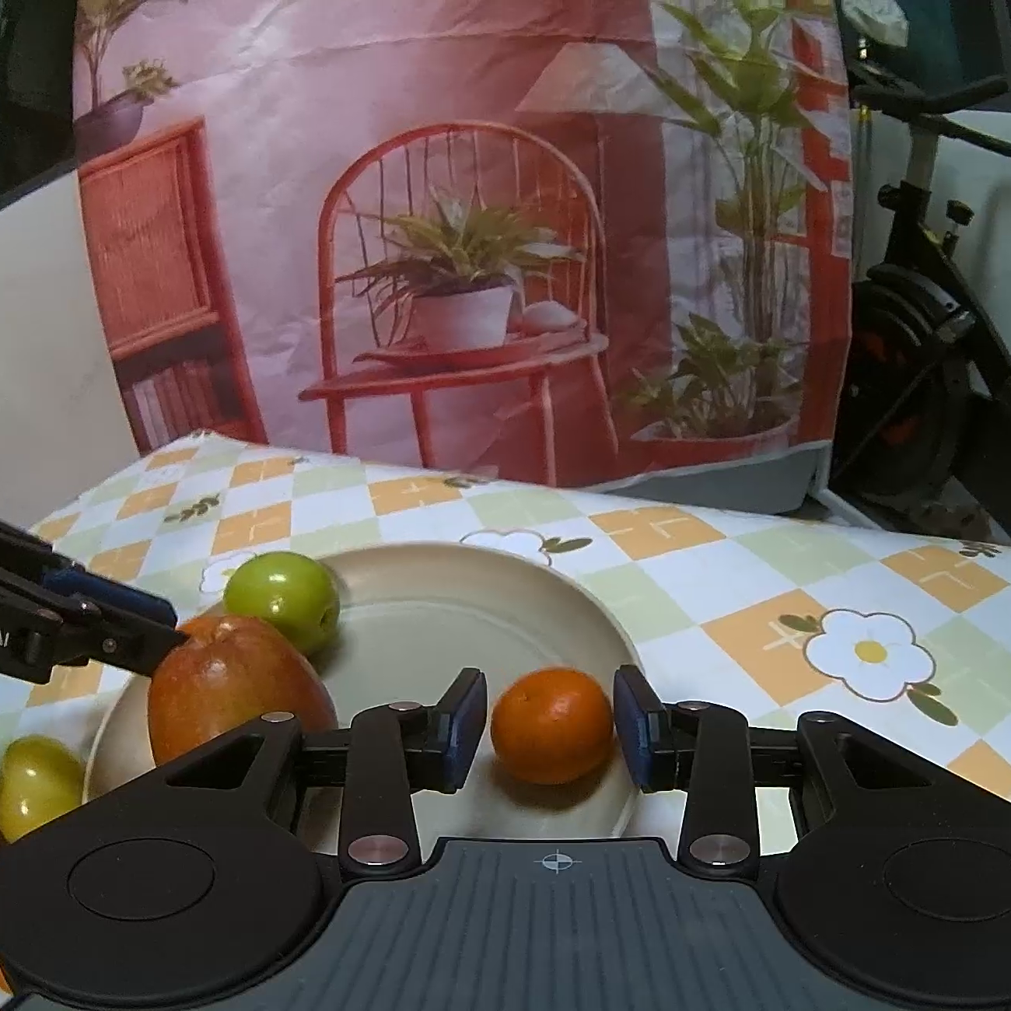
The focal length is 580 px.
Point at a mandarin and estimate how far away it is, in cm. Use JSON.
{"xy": [553, 718], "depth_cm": 15.2}
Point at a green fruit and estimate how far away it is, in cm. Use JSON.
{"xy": [289, 591], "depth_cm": 20.3}
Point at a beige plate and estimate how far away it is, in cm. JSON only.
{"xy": [428, 612], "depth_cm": 23.7}
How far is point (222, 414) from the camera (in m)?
0.714
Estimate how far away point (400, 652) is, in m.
0.220
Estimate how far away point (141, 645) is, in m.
0.147
